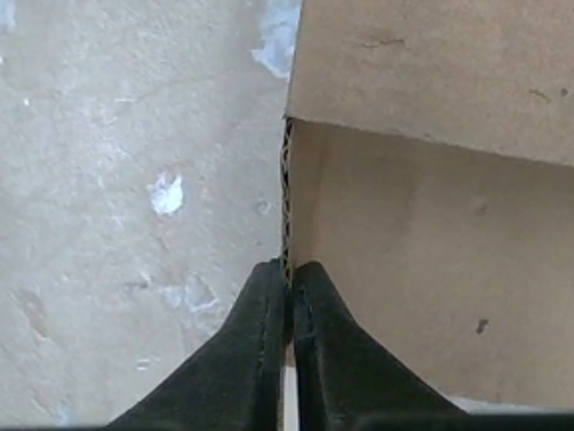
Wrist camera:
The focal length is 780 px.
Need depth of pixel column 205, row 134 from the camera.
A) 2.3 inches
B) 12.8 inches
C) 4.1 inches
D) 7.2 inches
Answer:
D)
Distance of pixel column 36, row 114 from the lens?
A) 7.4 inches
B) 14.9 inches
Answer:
A)
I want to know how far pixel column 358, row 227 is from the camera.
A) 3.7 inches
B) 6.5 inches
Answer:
B)
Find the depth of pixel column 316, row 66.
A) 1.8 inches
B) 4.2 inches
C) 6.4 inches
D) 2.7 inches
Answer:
B)
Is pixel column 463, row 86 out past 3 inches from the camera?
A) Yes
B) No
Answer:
A)
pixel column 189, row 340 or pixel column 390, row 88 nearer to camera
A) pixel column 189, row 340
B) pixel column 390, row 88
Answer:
B)
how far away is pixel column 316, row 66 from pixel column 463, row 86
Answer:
0.8 inches
